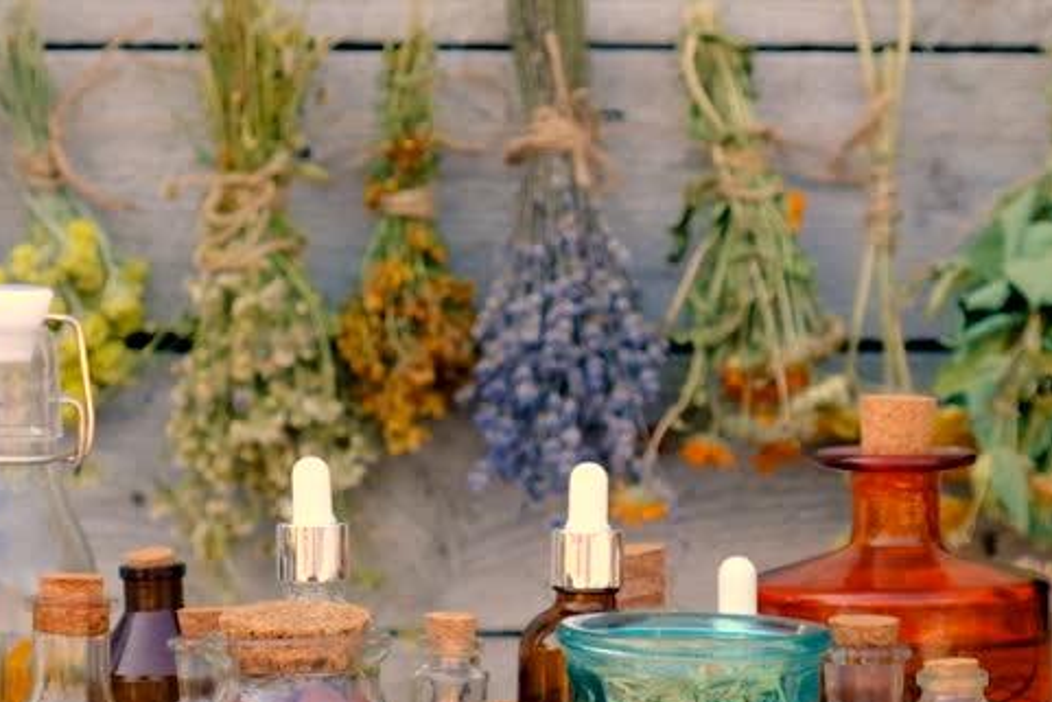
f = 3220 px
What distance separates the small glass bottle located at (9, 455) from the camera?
1126 mm
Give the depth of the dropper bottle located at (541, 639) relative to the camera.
1074 mm
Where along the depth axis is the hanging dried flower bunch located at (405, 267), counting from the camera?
1274 mm
